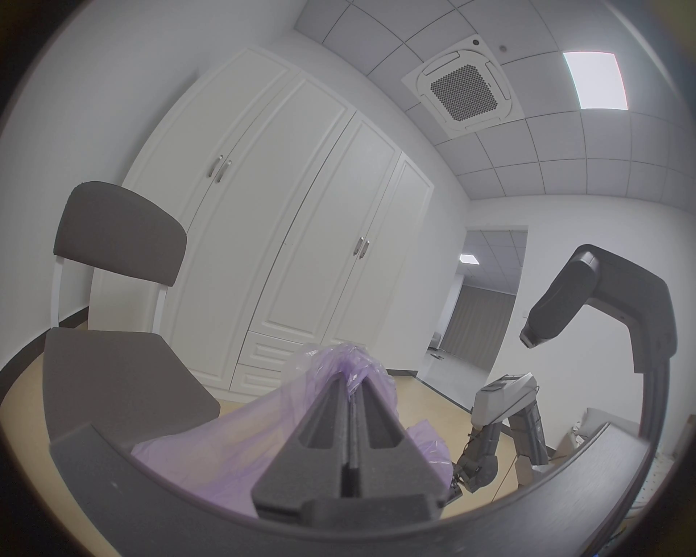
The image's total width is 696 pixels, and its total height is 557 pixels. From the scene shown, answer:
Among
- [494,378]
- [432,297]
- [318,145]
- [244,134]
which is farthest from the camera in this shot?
[432,297]

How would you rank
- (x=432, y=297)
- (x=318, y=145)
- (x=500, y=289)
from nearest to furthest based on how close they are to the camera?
(x=318, y=145) < (x=432, y=297) < (x=500, y=289)

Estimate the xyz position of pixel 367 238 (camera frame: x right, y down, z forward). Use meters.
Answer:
(0.114, -0.233, 1.055)

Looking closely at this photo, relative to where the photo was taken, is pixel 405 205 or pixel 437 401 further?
pixel 437 401

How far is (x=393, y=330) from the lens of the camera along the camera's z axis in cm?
208.1

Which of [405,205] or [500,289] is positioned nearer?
[405,205]

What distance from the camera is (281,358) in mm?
892

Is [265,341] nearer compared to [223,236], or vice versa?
[223,236]

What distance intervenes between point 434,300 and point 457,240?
96.7cm

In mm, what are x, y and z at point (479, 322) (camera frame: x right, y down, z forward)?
(4431, 1440, 5405)

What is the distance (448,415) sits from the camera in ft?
4.960

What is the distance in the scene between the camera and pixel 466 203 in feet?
8.456

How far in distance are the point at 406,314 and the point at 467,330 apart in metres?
4.831

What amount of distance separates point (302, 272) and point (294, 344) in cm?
37.8

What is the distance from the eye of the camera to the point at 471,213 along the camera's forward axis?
260.0 centimetres

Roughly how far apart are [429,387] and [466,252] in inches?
147.16

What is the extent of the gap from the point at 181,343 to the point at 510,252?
206.49 inches

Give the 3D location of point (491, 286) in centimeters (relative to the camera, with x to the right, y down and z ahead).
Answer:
(517.9, 24.2, 571.8)

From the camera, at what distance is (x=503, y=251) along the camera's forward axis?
136.50 inches

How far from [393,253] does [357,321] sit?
1.585 ft

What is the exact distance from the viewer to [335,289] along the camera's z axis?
1008 millimetres

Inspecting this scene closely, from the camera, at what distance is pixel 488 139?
1.483 m

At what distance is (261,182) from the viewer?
28.80 inches
